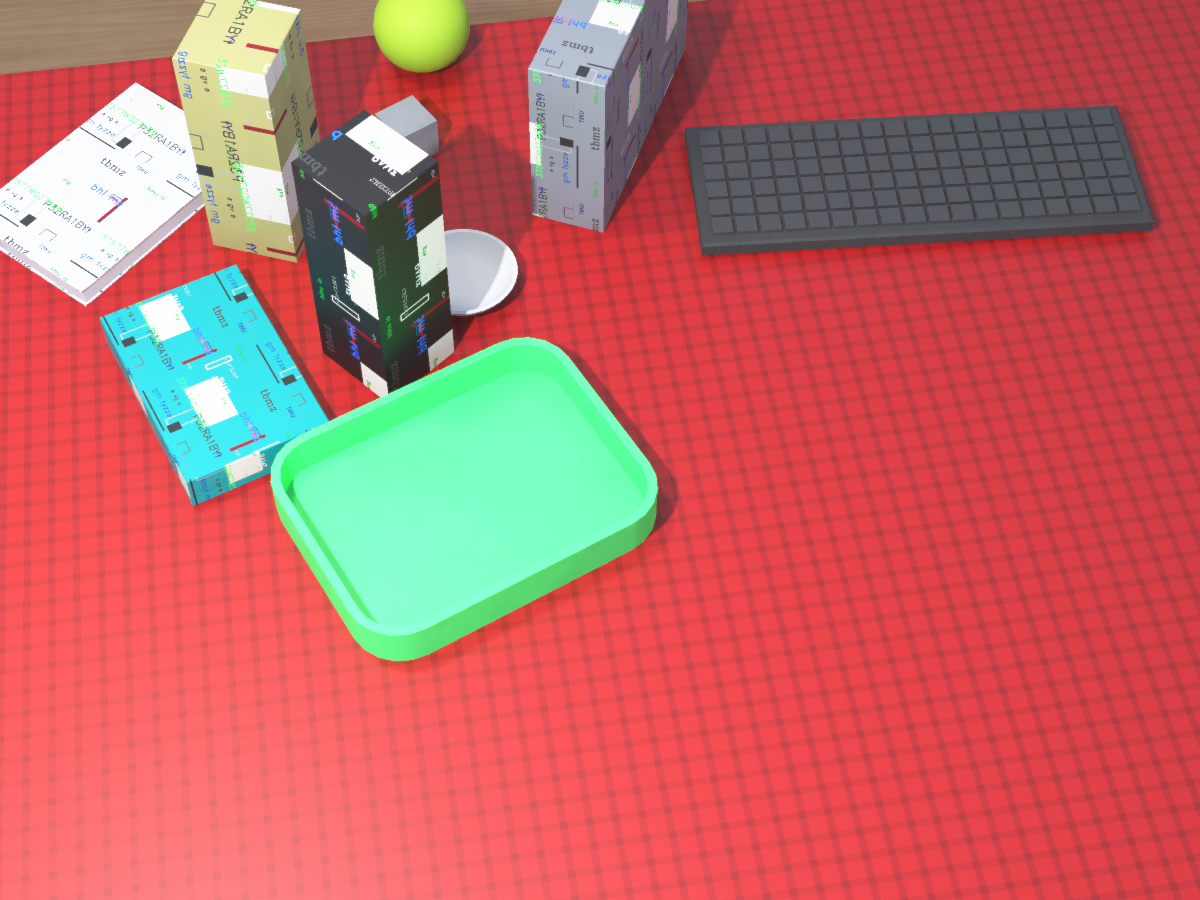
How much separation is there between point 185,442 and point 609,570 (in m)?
0.315

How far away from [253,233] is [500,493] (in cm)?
30.1

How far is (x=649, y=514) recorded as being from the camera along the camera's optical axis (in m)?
1.395

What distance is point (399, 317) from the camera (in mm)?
1421

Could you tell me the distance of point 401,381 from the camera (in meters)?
1.475

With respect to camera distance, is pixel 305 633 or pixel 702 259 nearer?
pixel 305 633

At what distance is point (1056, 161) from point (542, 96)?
0.431m

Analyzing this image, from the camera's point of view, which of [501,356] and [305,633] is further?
[501,356]

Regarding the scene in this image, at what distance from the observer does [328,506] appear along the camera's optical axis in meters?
1.424

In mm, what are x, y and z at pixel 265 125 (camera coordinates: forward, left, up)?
(1442, 241, 234)

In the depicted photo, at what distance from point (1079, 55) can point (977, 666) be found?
61.4cm

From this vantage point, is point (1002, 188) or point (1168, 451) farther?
point (1002, 188)

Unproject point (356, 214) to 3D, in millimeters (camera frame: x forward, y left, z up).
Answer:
(1322, 161, 155)

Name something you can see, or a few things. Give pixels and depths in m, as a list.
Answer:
- keyboard [914, 180]: 1.594 m

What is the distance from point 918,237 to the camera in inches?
61.78

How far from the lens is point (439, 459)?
1.449 metres

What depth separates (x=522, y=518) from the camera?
1420mm

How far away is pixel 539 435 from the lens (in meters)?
1.462
